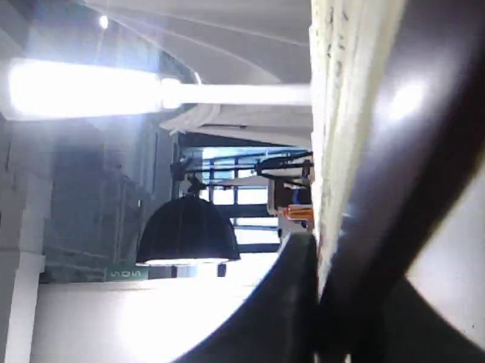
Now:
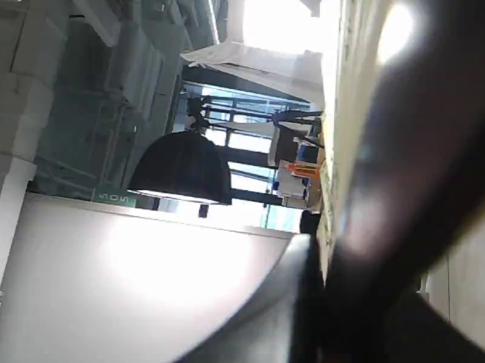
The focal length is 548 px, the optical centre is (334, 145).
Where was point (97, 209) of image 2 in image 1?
[111, 288]
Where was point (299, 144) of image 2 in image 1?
[292, 189]
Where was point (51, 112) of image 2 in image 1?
[53, 202]
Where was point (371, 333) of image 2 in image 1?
on the gripper
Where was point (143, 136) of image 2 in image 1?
[149, 209]
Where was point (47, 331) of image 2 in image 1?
out of view
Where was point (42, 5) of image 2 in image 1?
hidden
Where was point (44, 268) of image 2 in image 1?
[67, 357]
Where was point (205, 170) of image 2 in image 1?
[207, 230]
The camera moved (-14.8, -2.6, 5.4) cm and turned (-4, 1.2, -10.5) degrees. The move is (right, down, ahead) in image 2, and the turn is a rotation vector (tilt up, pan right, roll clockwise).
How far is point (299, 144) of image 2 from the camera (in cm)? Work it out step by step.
Match in image 1: (292, 189)
Lens distortion: small
Without the rotation = (292, 189) rotated by (4, -1.2, 10.5) degrees = (277, 141)
Shift in x = 277 - 299 = -22 px
Pixels from centre = 277 - 334 = -57 px
Depth = (focal length · move right - pixels from centre · move ahead) / shift = (548 · (-14.8) - (-57) · 5.4) / (-22) = (-8110.4 - (-307.8)) / (-22) = -7802.6 / (-22) = 354.7 cm
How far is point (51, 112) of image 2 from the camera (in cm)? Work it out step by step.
Match in image 1: (53, 202)
Lens distortion: small
Without the rotation = (53, 202) rotated by (4, -1.2, 10.5) degrees = (37, 111)
Shift in x = 37 - 51 = -14 px
Pixels from centre = 37 - 334 = -297 px
Depth = (focal length · move right - pixels from centre · move ahead) / shift = (548 · (-14.8) - (-297) · 5.4) / (-14) = (-8110.4 - (-1603.8)) / (-14) = -6506.6 / (-14) = 464.8 cm
